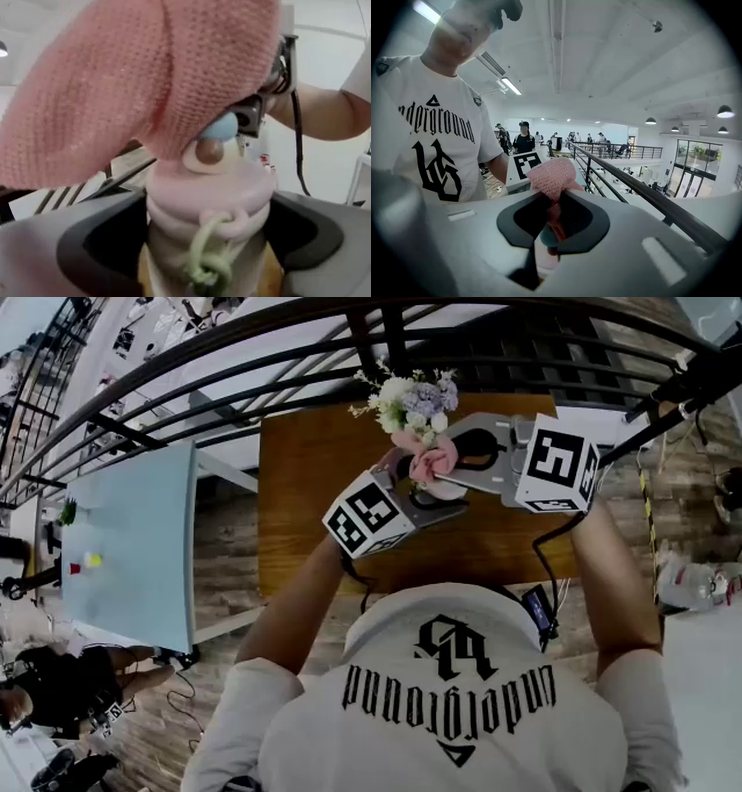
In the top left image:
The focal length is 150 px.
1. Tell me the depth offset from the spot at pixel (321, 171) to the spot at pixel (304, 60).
approximately -0.42 m
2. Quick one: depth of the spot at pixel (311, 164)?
approximately 1.54 m
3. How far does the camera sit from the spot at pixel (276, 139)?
approximately 1.96 m
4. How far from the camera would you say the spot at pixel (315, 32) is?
approximately 0.94 m
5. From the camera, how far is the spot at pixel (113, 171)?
approximately 2.87 m
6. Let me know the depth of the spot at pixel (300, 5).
approximately 0.87 m
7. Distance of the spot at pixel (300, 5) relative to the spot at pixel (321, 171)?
approximately 2.04 m
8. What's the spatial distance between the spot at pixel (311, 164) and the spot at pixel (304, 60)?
approximately 1.28 m
